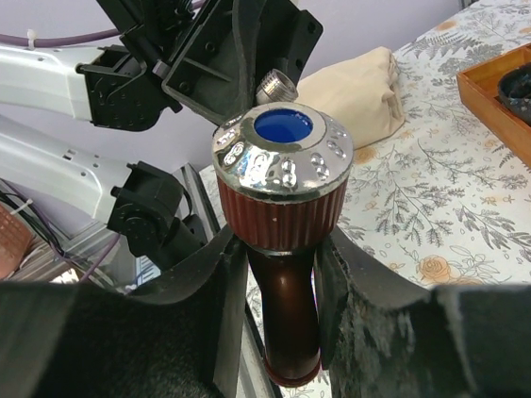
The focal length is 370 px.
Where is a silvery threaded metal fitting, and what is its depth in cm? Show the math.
Location: (276, 89)
Edge pixels: (257, 88), (293, 84)
Span in the image = sqrt((293 - 257)^2 + (88 - 84)^2) = 36 px
Real span: about 1.9 cm
Depth = focal length * real span / span in the image = 370 * 1.9 / 36 = 19.5 cm
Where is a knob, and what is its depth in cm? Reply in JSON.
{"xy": [283, 157], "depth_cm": 8.8}
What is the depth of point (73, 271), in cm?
68.4
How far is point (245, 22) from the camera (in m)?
0.216
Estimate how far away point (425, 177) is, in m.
0.445
